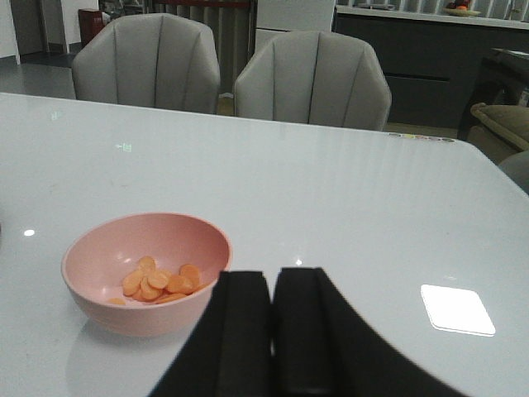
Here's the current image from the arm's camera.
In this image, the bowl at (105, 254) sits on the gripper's left.
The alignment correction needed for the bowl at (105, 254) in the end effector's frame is 14.5 cm to the left and 11.2 cm down.
